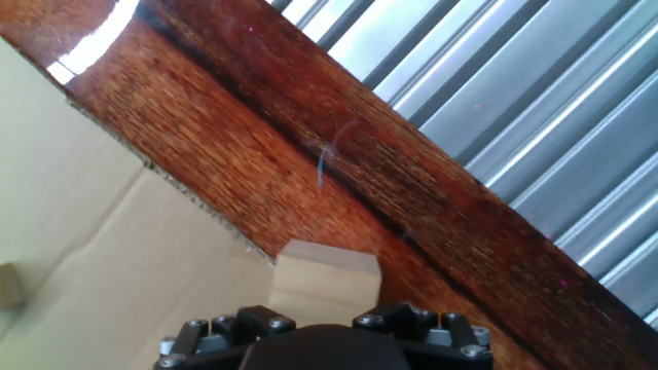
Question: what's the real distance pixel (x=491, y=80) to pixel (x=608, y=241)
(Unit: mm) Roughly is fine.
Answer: ~129 millimeters

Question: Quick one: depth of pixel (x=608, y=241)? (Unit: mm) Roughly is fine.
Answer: ~304 millimeters

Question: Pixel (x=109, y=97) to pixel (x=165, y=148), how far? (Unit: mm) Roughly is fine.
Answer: ~53 millimeters

